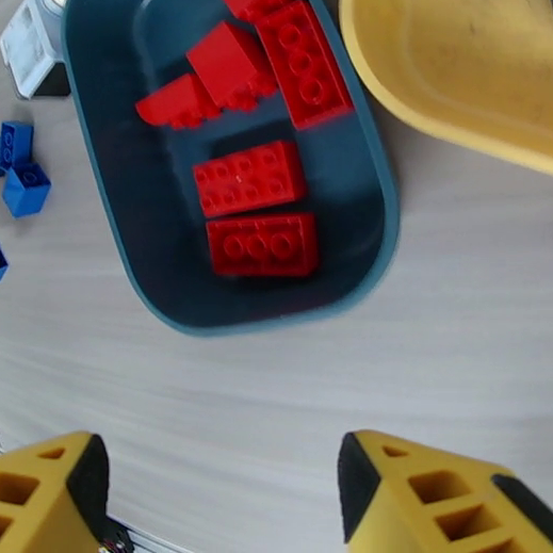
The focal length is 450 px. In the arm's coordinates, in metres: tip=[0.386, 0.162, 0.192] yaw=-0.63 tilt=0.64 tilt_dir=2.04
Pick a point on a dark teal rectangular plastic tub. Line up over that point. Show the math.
Dark teal rectangular plastic tub: pixel (116, 225)
Going straight down, the gripper lands at: (411, 265)
Offset right in the picture ≈ -0.154 m
Offset up in the picture ≈ 0.019 m
Picture right, in the arm's axes = (cos(yaw), sin(yaw)) = (cos(-0.63), sin(-0.63)) = (0.808, -0.589)
Picture up, in the arm's axes = (-sin(yaw), cos(yaw)) = (0.589, 0.808)
Move = offset right · picture right + offset up · picture up = -0.154 · (0.808, -0.589) + 0.019 · (0.589, 0.808) = (-0.113, 0.106) m
New position = tip + move = (0.386, 0.162) + (-0.113, 0.106) = (0.273, 0.268) m
Length of the move = √((-0.113)² + 0.106²) = 0.155 m
Lined up to begin with (within 0.02 m)? 0.155 ≥ 0.02, so no
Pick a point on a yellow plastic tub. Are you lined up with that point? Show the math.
Yellow plastic tub: pixel (488, 76)
Going straight down, the gripper lands at: (411, 265)
Offset right in the picture ≈ 0.041 m
Offset up in the picture ≈ 0.104 m
Picture right, in the arm's axes = (cos(yaw), sin(yaw)) = (cos(-0.63), sin(-0.63)) = (0.808, -0.589)
Picture up, in the arm's axes = (-sin(yaw), cos(yaw)) = (0.589, 0.808)
Move = offset right · picture right + offset up · picture up = 0.041 · (0.808, -0.589) + 0.104 · (0.589, 0.808) = (0.094, 0.060) m
New position = tip + move = (0.386, 0.162) + (0.094, 0.060) = (0.480, 0.222) m
Length of the move = √(0.094² + 0.060²) = 0.112 m
Lined up (within 0.02 m)? 0.112 ≥ 0.02, so no
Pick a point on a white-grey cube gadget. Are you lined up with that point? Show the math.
White-grey cube gadget: pixel (33, 45)
Going straight down, the gripper lands at: (411, 265)
Offset right in the picture ≈ -0.255 m
Offset up in the picture ≈ 0.147 m
Picture right, in the arm's axes = (cos(yaw), sin(yaw)) = (cos(-0.63), sin(-0.63)) = (0.808, -0.589)
Picture up, in the arm's axes = (-sin(yaw), cos(yaw)) = (0.589, 0.808)
Move = offset right · picture right + offset up · picture up = -0.255 · (0.808, -0.589) + 0.147 · (0.589, 0.808) = (-0.119, 0.269) m
New position = tip + move = (0.386, 0.162) + (-0.119, 0.269) = (0.267, 0.431) m
Length of the move = √((-0.119)² + 0.269²) = 0.294 m
Lined up (within 0.02 m)? 0.294 ≥ 0.02, so no
